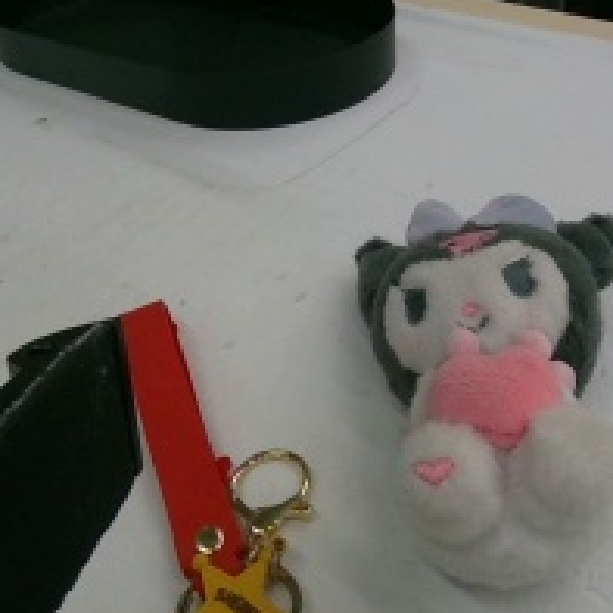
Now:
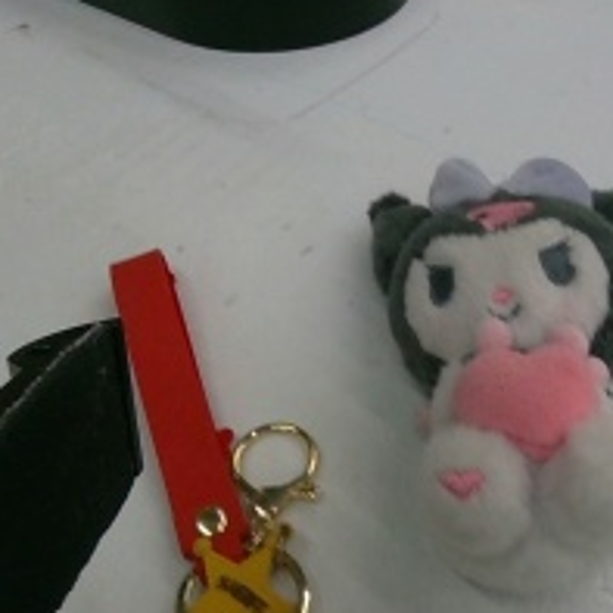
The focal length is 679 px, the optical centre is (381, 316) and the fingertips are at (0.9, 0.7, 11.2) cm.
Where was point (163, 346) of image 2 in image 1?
[165, 380]
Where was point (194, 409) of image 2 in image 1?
[194, 434]
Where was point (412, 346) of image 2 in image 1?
[393, 367]
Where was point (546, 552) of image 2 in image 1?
[520, 538]
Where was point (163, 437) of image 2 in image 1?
[163, 461]
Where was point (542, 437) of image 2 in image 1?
[507, 425]
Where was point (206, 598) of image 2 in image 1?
[204, 610]
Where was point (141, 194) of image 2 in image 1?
[147, 256]
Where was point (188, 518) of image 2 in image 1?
[187, 537]
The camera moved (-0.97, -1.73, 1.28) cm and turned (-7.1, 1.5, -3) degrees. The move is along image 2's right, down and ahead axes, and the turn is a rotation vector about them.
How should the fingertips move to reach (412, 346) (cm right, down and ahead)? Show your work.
Same point in image 1: (393, 367)
Lens distortion: small
With the camera's turn undone = (393, 367) rotated by (7.1, -1.5, 3) degrees = (375, 283)
Parallax in y = 283 − 346 = -63 px
Pixels from centre = 283 − 316 = -33 px
Depth = (focal length × move down − pixels from centre × move ahead) / parallax = (679 × (-1.73) − (-33) × 1.28) / (-63) = (-1174.67 − (-42.24)) / (-63) = -1132.43 / (-63) = 18.0 cm
Right of the camera = (x − centre x) × depth / focal length = (412 − 381) × 18.0 / 679 = 0.8 cm
Down from the camera = (y − centre y) × depth / focal length = (346 − 316) × 18.0 / 679 = 0.8 cm
Offset = (right, down, depth) − fingertips = (0.8, 0.8, 18.0) − (0.9, 0.7, 11.2) = (-0.1, 0.1, 6.8) cm
If I closed now, would that point be between the fingertips? no
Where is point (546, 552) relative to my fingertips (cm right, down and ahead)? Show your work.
Same point in image 1: (520, 538)
Lens distortion: small
With the camera's turn undone = (520, 538) rotated by (7.1, -1.5, 3) degrees = (488, 453)
Parallax in y = 453 − 552 = -99 px
Pixels from centre = 453 − 316 = 137 px
Depth = (focal length × move down − pixels from centre × move ahead) / parallax = (679 × (-1.73) − 137 × 1.28) / (-99) = (-1174.67 − 175.36) / (-99) = -1350.03 / (-99) = 13.6 cm
Right of the camera = (x − centre x) × depth / focal length = (546 − 381) × 13.6 / 679 = 3.3 cm
Down from the camera = (y − centre y) × depth / focal length = (552 − 316) × 13.6 / 679 = 4.7 cm
Offset = (right, down, depth) − fingertips = (3.3, 4.7, 13.6) − (0.9, 0.7, 11.2) = (2.4, 4.0, 2.4) cm
If I closed now, would that point be between the fingertips? no
